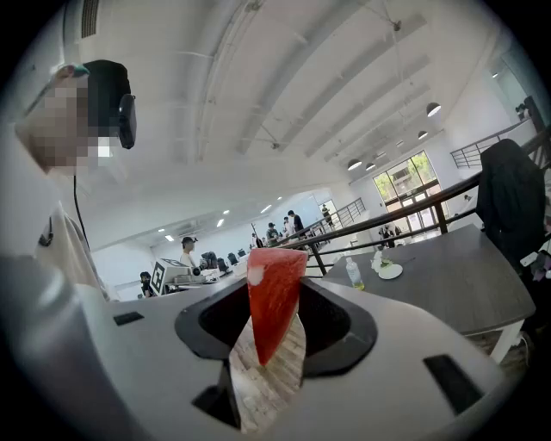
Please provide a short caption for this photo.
Gripper holding a red wedge indoors
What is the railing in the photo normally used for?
A railing is normally used to keep people from falling and to give them something to hold.
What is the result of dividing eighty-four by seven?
Eighty-four divided by seven is twelve.
What's the 3D distance the spot at pixel (x=223, y=139) to the watermelon slice at (x=274, y=296)? Give it in meters. Tell me briefly.
Somewhere around 3.24 m.
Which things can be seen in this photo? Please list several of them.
The photo shows a gripper holding a red wedge-shaped object, a table with a bottle and a white plate, a railing, dark clothing, ceiling lamps, windows and several people.
Please estimate how far the spot at pixel (x=360, y=280) lies from the spot at pixel (x=317, y=133). Give it in meters. Tell me briefly.
About 4.53 m, straight-line.
